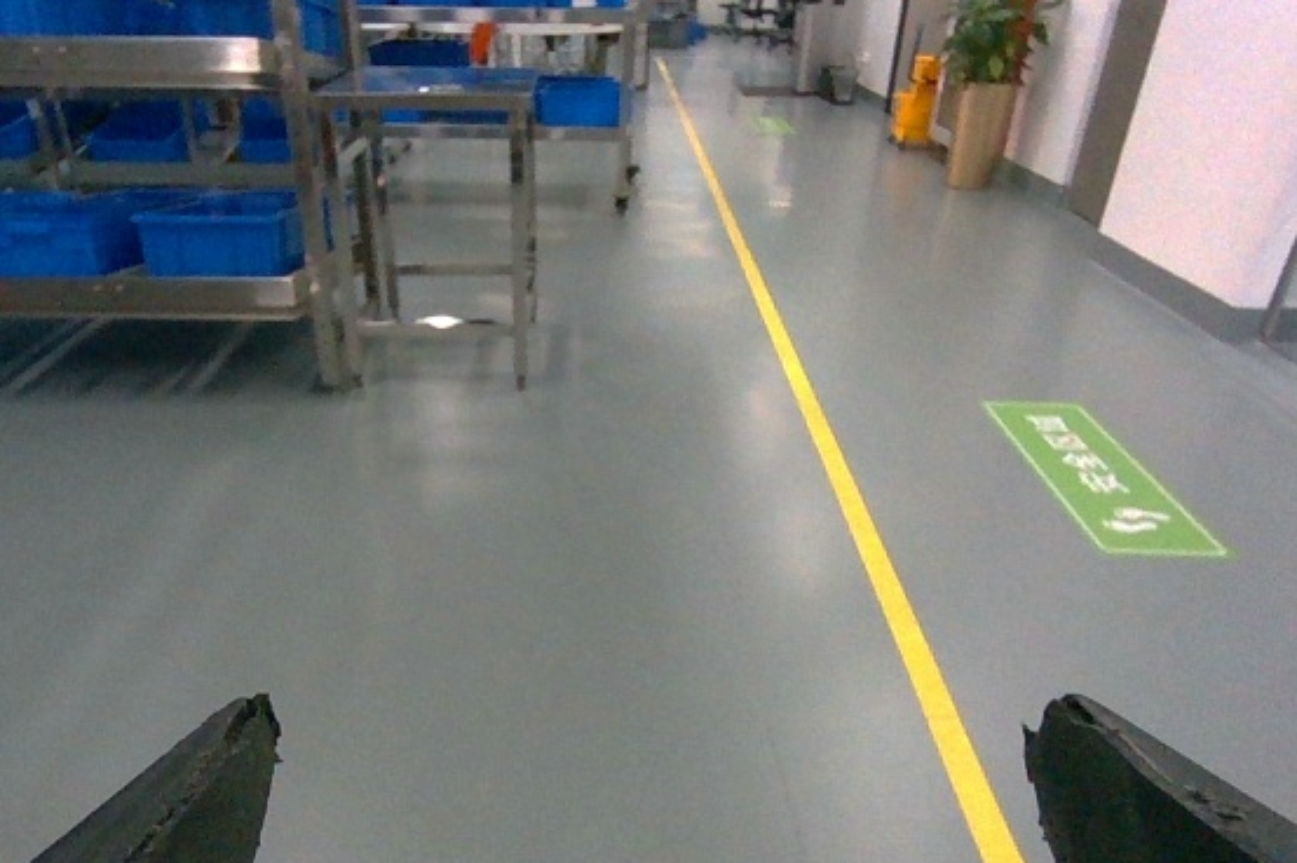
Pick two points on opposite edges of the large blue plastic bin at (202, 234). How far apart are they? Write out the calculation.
Physical size ≈ 38.7 cm
Edges: (141, 234), (301, 234)
Size in pixels = 301 − 141 = 160 px
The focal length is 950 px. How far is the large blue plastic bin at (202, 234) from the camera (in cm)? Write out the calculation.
Depth = focal length × physical size ÷ size in pixels = 950 × 38.7 ÷ 160 = 229.8 cm
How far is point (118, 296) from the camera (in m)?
2.394
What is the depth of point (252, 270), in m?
2.386
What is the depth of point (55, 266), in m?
2.412
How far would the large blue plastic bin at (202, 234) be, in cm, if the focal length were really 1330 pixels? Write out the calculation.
Depth = focal length × physical size ÷ size in pixels = 1330 × 38.7 ÷ 160 = 321.7 cm
